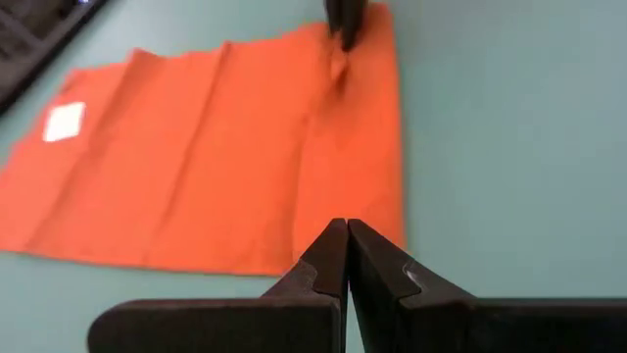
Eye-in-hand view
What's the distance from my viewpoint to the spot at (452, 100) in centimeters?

23.5

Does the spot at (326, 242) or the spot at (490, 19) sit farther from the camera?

spot at (490, 19)

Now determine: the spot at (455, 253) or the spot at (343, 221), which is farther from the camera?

spot at (455, 253)

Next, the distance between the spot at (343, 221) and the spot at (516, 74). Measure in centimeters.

20.4

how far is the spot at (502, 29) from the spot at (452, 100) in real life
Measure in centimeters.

7.6

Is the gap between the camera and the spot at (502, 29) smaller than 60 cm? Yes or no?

yes

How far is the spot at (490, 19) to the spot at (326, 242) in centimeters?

26.5

